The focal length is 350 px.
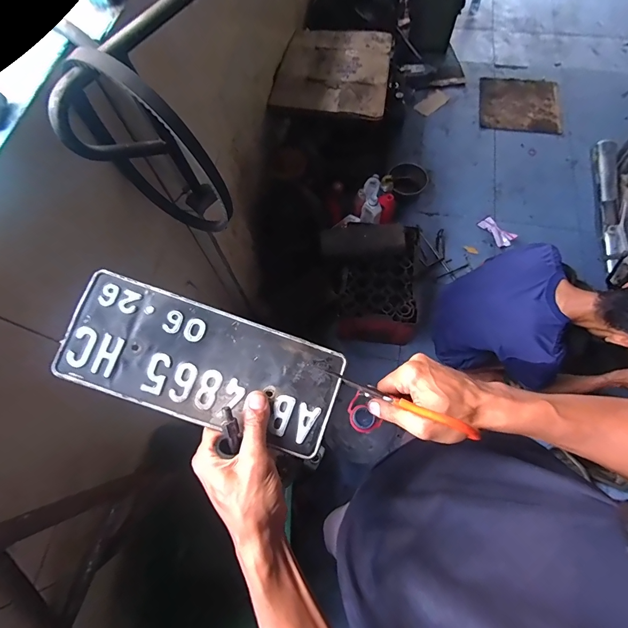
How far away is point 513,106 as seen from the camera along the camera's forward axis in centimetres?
217.7

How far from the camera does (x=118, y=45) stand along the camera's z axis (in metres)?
0.48

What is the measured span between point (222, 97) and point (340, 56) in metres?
0.85

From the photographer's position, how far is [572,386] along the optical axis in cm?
125.0

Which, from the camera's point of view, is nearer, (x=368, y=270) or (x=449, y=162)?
(x=368, y=270)

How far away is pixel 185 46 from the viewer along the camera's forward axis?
36.86 inches

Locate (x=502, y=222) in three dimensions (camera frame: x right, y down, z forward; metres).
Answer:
(0.980, -0.476, 1.836)

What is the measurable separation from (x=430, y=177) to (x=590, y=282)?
95.0 centimetres

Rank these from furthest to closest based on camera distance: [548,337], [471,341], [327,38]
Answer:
[327,38] > [471,341] > [548,337]

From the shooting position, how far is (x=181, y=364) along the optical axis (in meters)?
0.35

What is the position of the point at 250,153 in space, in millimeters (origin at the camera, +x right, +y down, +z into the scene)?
(-235, -596, 1313)

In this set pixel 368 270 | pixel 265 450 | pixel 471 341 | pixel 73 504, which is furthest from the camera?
pixel 368 270

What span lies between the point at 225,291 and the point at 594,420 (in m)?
1.12

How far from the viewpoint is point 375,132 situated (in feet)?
6.56

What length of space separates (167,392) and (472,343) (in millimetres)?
1114

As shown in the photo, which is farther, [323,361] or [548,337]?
[548,337]

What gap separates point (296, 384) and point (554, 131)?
8.311ft

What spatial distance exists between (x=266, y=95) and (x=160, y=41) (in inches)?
27.05

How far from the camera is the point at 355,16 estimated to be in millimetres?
2087

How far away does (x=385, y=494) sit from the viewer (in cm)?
49.7

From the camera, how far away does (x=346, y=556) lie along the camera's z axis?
480mm

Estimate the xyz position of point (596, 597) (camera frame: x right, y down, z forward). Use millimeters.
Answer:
(157, 158, 196)

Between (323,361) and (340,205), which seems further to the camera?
(340,205)
